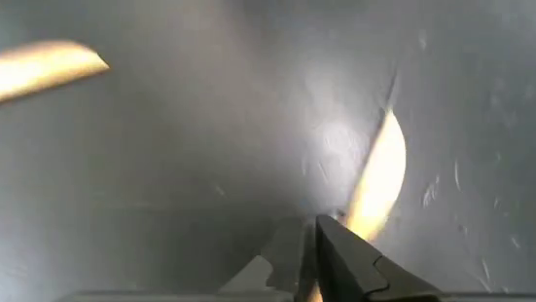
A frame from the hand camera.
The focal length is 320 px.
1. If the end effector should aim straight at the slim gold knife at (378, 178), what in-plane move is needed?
right 3.0 cm, up 0.9 cm
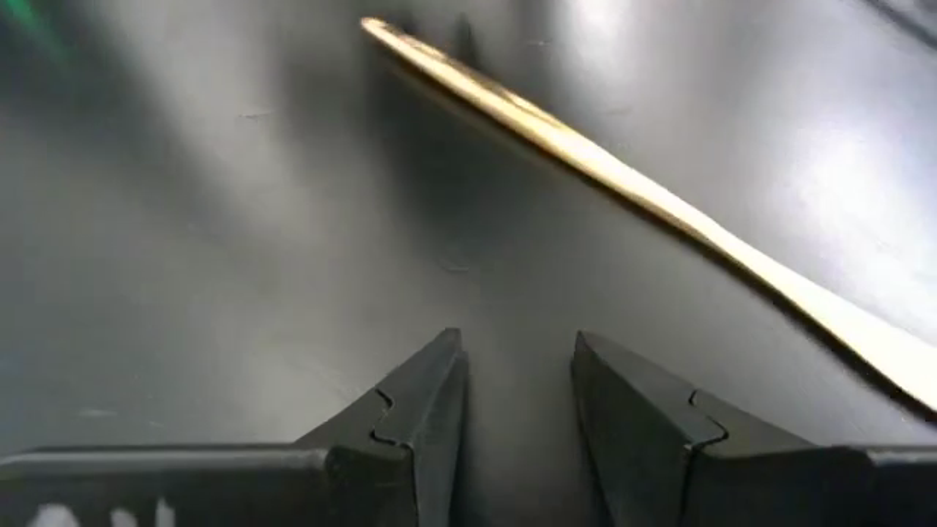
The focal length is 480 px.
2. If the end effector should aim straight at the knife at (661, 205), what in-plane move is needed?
right 3.8 cm, up 2.9 cm
